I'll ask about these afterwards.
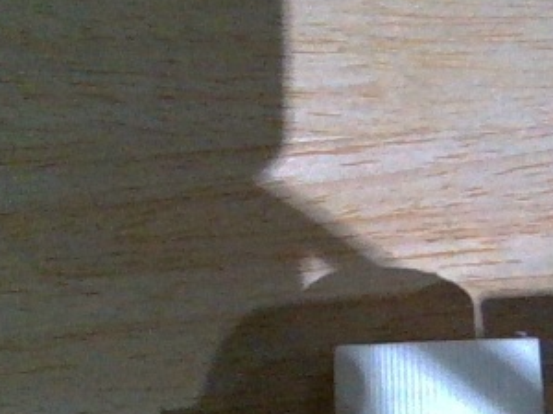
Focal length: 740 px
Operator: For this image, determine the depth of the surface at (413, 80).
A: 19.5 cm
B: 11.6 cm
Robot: B: 11.6 cm
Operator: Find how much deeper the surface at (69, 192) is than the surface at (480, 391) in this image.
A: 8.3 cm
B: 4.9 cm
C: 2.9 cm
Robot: C: 2.9 cm
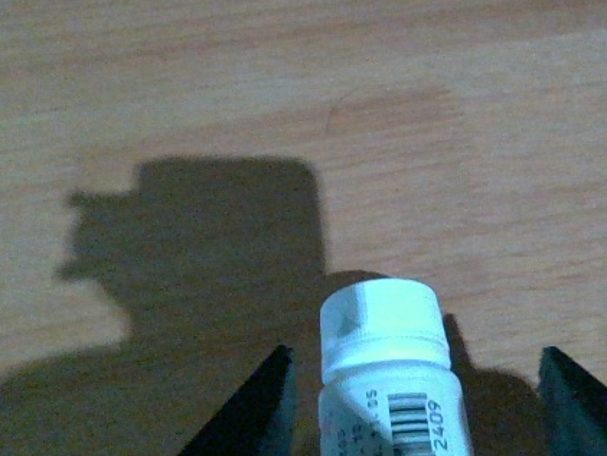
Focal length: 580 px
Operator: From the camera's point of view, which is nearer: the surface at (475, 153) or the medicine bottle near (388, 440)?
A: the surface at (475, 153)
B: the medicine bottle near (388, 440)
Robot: B: the medicine bottle near (388, 440)
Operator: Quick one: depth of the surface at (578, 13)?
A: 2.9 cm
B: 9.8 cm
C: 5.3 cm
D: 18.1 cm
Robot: D: 18.1 cm
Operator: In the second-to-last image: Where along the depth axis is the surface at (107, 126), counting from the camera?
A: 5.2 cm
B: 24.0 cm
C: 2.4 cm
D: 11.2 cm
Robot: D: 11.2 cm
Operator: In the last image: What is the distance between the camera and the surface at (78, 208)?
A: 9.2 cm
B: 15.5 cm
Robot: B: 15.5 cm
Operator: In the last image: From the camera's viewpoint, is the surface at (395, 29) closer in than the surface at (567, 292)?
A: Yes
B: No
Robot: B: No
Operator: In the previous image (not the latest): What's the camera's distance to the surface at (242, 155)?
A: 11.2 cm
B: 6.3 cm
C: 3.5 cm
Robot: A: 11.2 cm
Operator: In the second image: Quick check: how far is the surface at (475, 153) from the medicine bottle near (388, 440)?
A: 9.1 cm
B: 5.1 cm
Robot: A: 9.1 cm
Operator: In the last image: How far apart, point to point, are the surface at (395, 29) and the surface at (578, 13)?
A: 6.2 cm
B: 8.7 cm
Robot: A: 6.2 cm
